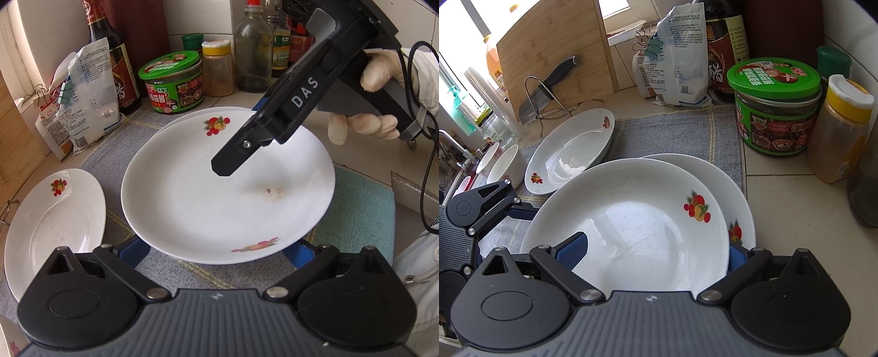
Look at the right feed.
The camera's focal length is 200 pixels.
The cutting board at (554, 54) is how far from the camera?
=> 29.6 cm
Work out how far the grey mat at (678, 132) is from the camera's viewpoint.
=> 26.9 cm
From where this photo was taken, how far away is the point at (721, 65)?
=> 22.2 cm
